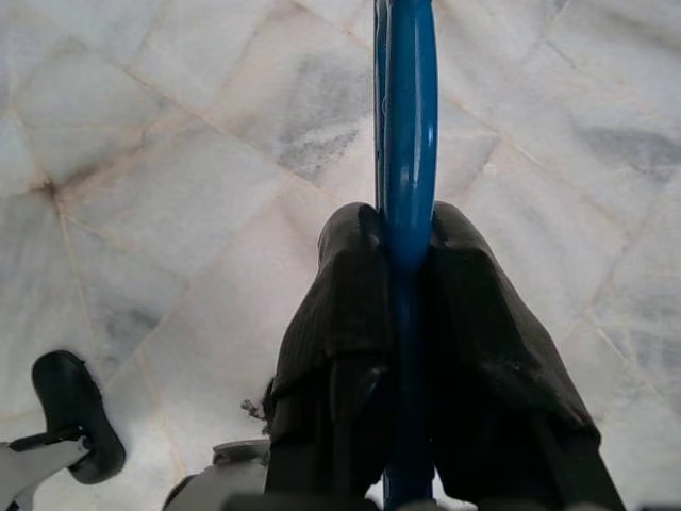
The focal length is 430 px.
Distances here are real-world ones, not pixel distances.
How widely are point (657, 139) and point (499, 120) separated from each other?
29.7 centimetres

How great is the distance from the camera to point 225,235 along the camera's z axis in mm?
663

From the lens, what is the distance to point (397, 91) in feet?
0.230

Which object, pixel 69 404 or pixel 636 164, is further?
pixel 636 164

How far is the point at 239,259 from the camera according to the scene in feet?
2.173

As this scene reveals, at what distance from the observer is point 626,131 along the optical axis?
755mm

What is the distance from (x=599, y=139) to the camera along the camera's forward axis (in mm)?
746

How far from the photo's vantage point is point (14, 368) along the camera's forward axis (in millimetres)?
621

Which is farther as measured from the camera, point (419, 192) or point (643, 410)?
point (643, 410)

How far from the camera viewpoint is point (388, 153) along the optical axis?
7.1cm

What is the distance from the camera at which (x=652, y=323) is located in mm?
743

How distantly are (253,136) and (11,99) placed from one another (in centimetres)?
36.3

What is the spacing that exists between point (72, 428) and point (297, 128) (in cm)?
54.0

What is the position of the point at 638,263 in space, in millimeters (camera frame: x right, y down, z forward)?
(516, 23, 745)

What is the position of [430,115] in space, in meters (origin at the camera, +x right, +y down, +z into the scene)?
(0.014, -0.022, 0.070)

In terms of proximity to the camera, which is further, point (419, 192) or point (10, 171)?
point (10, 171)

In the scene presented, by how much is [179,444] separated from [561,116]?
0.810m

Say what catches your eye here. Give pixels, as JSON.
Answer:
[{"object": "blue hanger", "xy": [404, 128]}]
